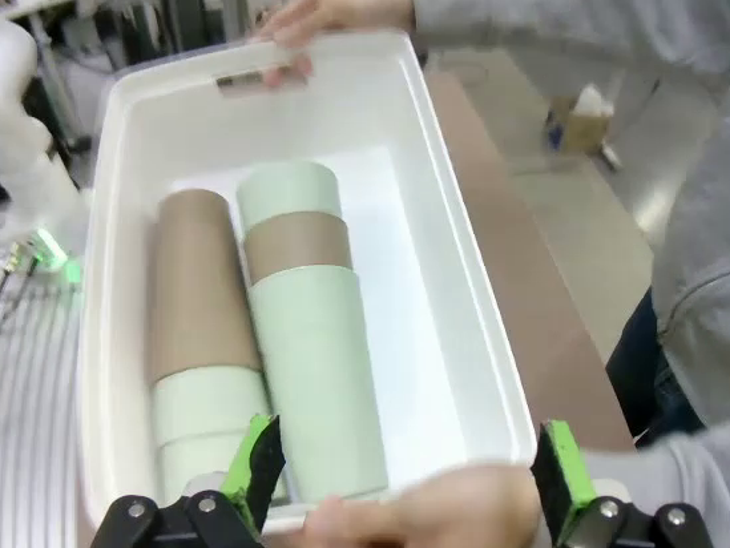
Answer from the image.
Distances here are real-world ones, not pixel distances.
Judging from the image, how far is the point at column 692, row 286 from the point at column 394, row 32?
Around 41.0 cm
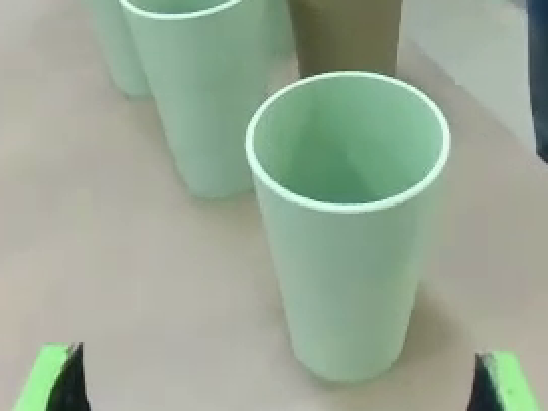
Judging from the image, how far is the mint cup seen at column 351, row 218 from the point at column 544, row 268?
Around 22.2 cm
